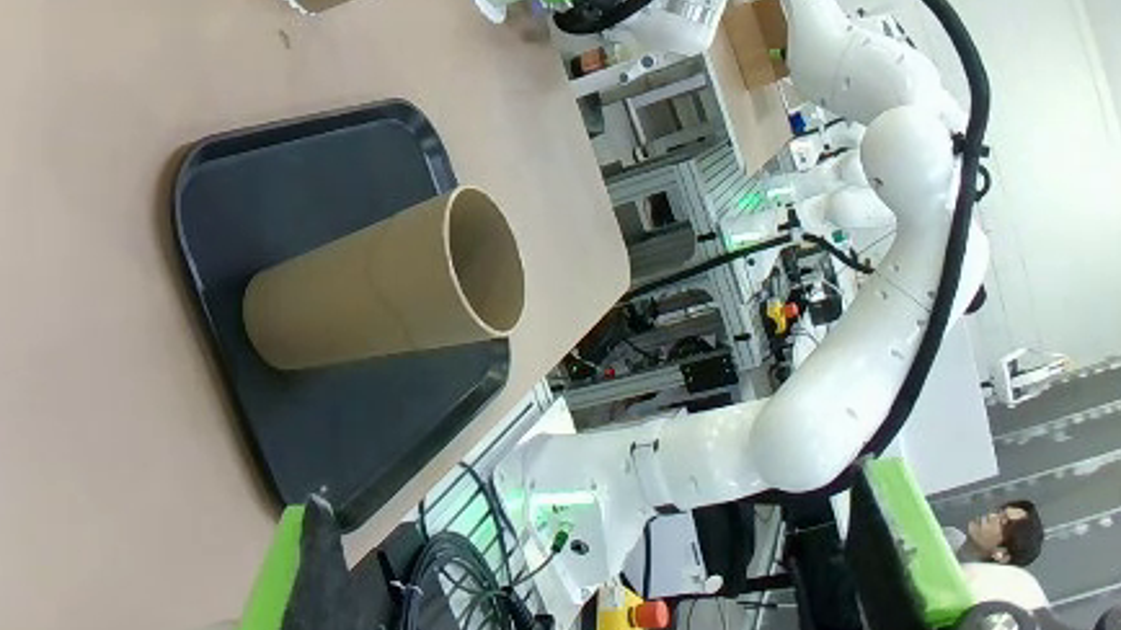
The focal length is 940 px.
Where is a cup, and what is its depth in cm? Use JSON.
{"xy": [432, 277], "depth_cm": 48.6}
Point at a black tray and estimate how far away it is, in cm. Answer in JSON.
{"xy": [344, 432], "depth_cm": 61.3}
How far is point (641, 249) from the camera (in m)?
2.895
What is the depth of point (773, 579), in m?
3.044
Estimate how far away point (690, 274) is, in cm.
250.2
